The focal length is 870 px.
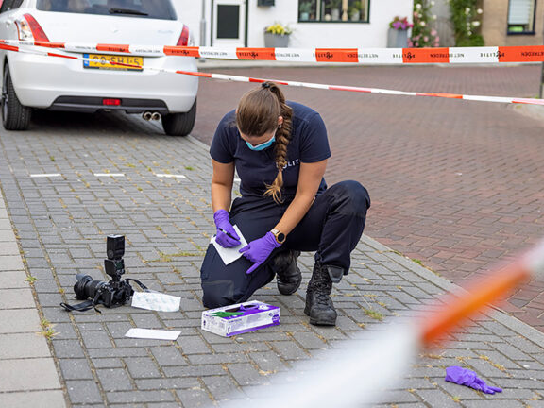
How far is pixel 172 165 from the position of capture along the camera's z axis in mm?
8181

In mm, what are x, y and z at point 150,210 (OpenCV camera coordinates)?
(-892, 45, 6415)

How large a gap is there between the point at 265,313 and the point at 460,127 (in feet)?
28.7

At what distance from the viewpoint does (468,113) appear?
1406 centimetres

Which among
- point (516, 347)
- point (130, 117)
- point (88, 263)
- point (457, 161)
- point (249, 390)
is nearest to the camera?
point (249, 390)

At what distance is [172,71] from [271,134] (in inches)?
169

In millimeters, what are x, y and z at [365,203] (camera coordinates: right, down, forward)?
(461, -2, 4293)

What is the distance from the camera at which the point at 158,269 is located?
16.3ft

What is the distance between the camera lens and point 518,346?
4.11 m

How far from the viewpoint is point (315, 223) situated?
436cm

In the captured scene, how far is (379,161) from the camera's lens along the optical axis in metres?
9.24

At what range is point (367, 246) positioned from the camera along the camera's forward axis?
5.81 metres

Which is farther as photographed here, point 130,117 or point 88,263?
point 130,117

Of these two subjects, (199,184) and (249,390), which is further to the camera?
(199,184)

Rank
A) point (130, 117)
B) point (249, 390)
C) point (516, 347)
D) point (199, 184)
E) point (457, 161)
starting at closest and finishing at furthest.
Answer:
point (249, 390)
point (516, 347)
point (199, 184)
point (457, 161)
point (130, 117)

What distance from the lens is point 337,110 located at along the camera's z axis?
45.5 ft

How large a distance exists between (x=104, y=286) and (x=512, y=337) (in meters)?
1.99

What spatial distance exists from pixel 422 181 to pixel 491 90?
34.7 ft

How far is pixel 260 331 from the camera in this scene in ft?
13.5

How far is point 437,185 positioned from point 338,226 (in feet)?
13.2

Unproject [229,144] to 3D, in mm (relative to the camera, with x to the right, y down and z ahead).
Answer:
(-212, -297, 4397)

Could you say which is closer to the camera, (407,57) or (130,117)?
(407,57)

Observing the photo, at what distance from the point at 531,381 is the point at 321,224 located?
4.12 feet
